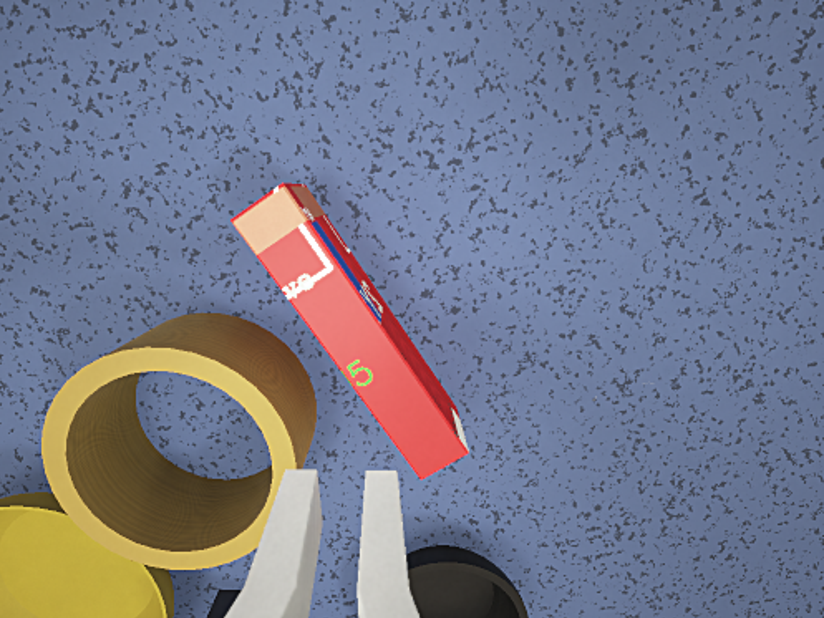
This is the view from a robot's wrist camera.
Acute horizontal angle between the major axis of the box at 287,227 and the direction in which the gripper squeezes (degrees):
56 deg
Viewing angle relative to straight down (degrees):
14 deg
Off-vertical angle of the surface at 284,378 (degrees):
0 deg
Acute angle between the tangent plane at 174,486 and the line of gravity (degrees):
0 deg
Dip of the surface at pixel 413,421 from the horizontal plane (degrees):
0 deg
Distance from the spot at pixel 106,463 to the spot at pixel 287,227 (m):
0.13 metres
